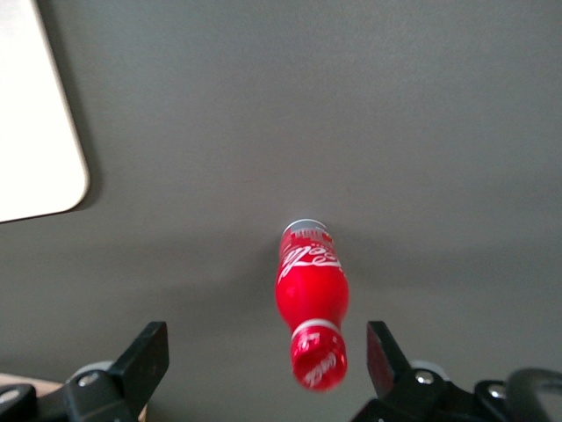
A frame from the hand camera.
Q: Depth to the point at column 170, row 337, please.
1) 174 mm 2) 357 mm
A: 2
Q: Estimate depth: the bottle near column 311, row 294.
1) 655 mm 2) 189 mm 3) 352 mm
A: 2
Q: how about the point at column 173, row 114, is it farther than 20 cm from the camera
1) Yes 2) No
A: 1
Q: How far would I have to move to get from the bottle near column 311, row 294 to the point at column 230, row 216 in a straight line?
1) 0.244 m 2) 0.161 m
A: 2
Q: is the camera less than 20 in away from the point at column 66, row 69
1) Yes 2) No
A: 1
